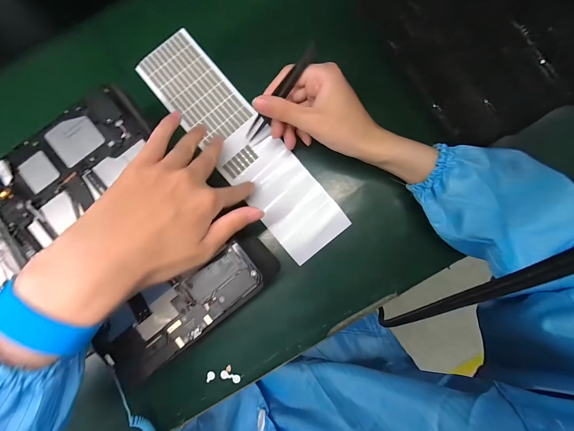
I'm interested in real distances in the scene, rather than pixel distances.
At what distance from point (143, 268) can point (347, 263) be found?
0.733 feet

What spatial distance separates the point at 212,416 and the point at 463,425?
0.320 m

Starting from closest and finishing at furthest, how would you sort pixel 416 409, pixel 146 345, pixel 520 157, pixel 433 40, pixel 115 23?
pixel 416 409 < pixel 146 345 < pixel 520 157 < pixel 433 40 < pixel 115 23

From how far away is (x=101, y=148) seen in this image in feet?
0.785

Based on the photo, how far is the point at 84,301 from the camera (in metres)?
0.145

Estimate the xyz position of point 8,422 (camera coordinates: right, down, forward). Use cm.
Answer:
(-15.3, 11.3, 13.9)

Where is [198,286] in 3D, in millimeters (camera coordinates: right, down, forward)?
(-80, 64, 228)

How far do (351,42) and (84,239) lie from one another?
393 millimetres

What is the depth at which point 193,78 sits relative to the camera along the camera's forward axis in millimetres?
322

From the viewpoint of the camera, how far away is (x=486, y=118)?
295 millimetres

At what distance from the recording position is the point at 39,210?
23.3 cm

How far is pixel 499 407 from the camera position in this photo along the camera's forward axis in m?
0.165

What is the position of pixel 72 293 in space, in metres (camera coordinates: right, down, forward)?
(-0.121, 0.044, 0.142)

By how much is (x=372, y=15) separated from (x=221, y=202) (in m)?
0.324

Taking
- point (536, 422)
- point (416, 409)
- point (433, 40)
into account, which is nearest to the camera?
point (536, 422)

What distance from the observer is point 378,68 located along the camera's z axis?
0.349 meters

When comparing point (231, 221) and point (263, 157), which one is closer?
point (231, 221)

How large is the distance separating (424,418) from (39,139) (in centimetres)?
40.2

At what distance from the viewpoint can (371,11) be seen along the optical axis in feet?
1.085

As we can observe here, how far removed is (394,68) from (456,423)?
374 millimetres

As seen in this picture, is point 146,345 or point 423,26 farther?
point 423,26

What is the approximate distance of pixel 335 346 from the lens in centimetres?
41.4

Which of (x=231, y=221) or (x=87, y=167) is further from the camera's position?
(x=87, y=167)
